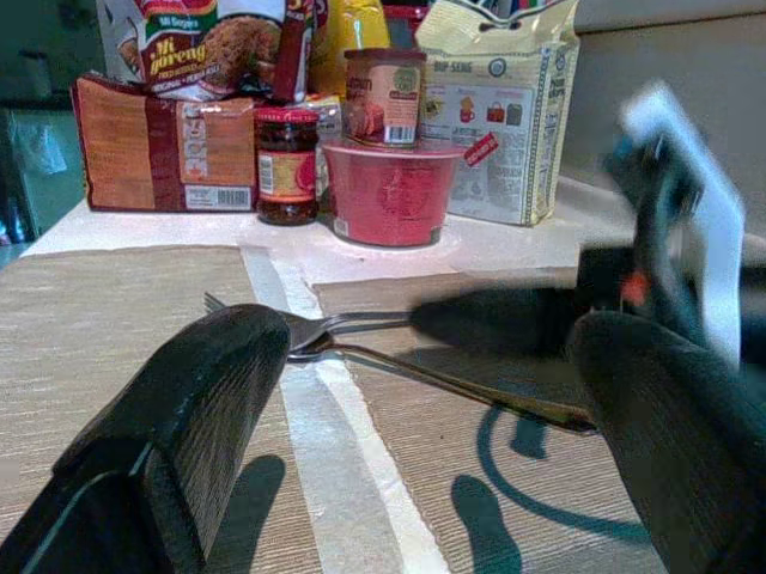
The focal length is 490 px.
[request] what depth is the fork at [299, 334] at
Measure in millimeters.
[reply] It's about 263 millimeters away.
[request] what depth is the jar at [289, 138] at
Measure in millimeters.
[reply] It's about 435 millimeters away.
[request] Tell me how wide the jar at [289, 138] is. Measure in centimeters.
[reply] 5.2 centimeters
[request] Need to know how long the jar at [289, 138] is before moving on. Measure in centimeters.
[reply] About 10.3 centimeters, I think.
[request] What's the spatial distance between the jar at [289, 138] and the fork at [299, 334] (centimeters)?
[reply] About 23.9 centimeters apart.
